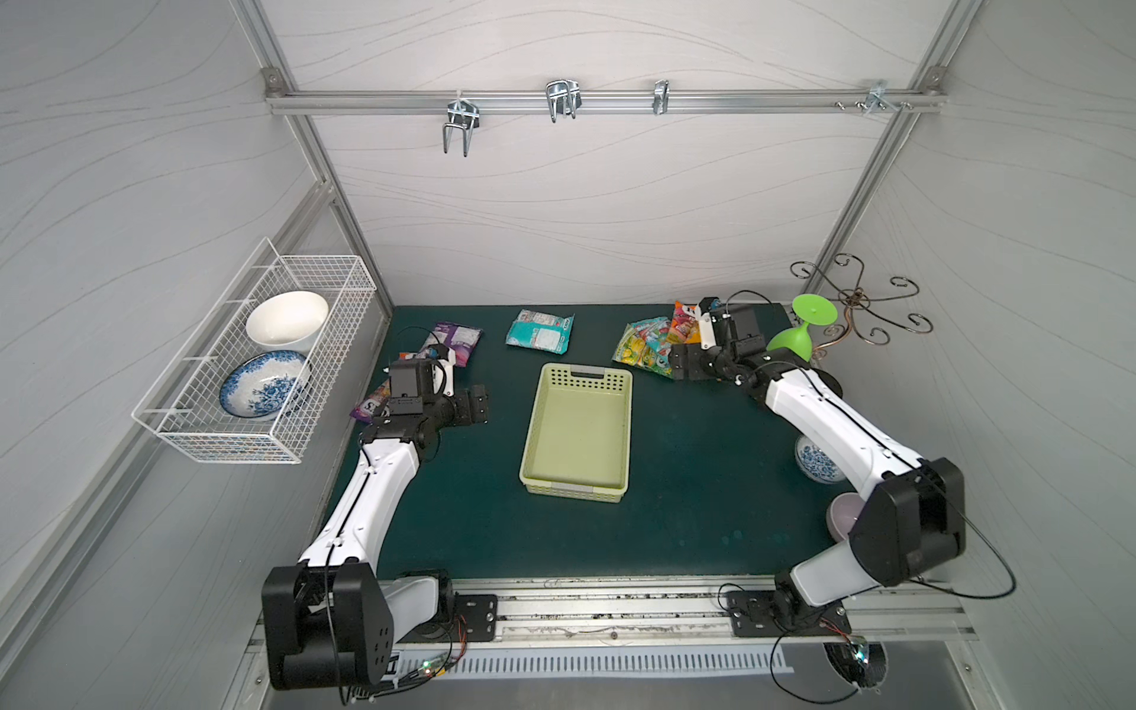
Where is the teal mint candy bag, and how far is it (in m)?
(551, 333), 1.156 m
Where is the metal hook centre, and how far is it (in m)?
(563, 95), 0.784 m
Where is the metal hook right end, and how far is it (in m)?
(881, 92), 0.791 m
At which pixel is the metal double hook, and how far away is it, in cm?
(462, 113), 80.5 cm
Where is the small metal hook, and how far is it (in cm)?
(661, 97), 81.0 cm
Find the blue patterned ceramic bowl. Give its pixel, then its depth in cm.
(264, 386), 66.6 cm
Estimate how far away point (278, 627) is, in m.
0.394
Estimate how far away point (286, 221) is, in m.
0.840
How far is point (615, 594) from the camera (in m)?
0.785
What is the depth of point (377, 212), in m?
1.028
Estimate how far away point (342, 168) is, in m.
0.946
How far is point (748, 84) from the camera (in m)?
0.823
